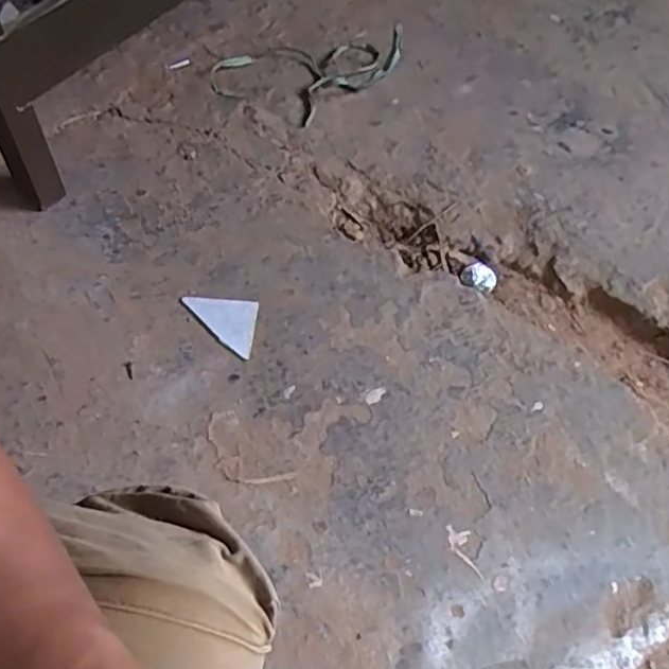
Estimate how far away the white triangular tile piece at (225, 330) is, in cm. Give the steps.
Edge pixels: (180, 302), (258, 302)
Real span ≈ 10.1 cm
Span in the image = 258 - 180 = 78 px
Focal length ≈ 660 px
Depth = focal length × real span / span in the image = 660 × 10.1 / 78 = 85.5 cm
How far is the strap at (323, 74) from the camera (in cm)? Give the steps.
Edge pixels: (211, 88), (401, 54)
Real span ≈ 31.5 cm
Span in the image = √((401 - 211)² + (88 - 54)²) = 193 px
Depth = focal length × real span / span in the image = 660 × 31.5 / 193 = 107.7 cm
